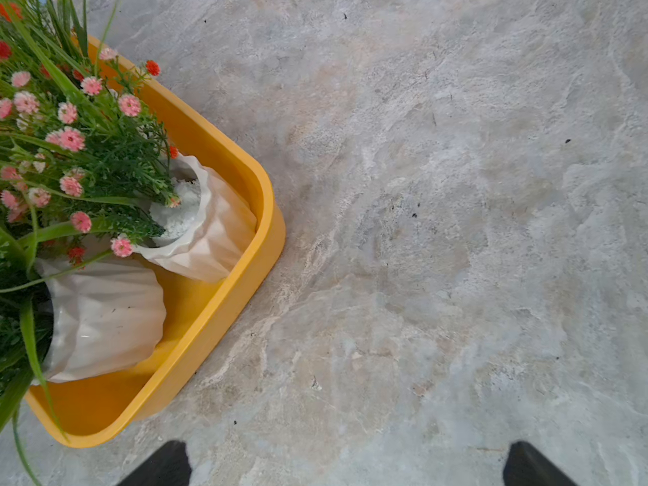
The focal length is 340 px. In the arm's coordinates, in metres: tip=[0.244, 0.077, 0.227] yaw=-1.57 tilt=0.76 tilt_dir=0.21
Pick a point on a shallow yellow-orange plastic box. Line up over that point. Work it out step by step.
Shallow yellow-orange plastic box: pixel (96, 404)
Going straight down, the gripper lands at: (400, 398)
Gap right in the image ≈ -0.277 m
Gap up in the image ≈ -0.007 m
Image right, in the arm's axes = (cos(yaw), sin(yaw)) = (cos(-1.57), sin(-1.57)) = (0.001, -1.000)
Image up, in the arm's axes = (-sin(yaw), cos(yaw)) = (1.000, 0.001)
Move = gap right * image right + gap up * image up = -0.277 * (0.001, -1.000) + (-0.007) * (1.000, 0.001) = (-0.007, 0.277) m
New position = tip + move = (0.244, 0.077) + (-0.007, 0.277) = (0.237, 0.354) m
Length of the move = sqrt((-0.007)^2 + 0.277^2) = 0.277 m
Lined up already (within 0.02 m)? 0.277 >= 0.02, so no
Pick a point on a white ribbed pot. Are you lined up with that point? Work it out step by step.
White ribbed pot: pixel (203, 254)
Going straight down, the gripper lands at: (400, 398)
Gap right in the image ≈ -0.161 m
Gap up in the image ≈ 0.112 m
Image right, in the arm's axes = (cos(yaw), sin(yaw)) = (cos(-1.57), sin(-1.57)) = (0.001, -1.000)
Image up, in the arm's axes = (-sin(yaw), cos(yaw)) = (1.000, 0.001)
Move = gap right * image right + gap up * image up = -0.161 * (0.001, -1.000) + 0.112 * (1.000, 0.001) = (0.112, 0.161) m
New position = tip + move = (0.244, 0.077) + (0.112, 0.161) = (0.356, 0.238) m
Length of the move = sqrt(0.112^2 + 0.161^2) = 0.196 m
Lined up (within 0.02 m)? 0.196 >= 0.02, so no
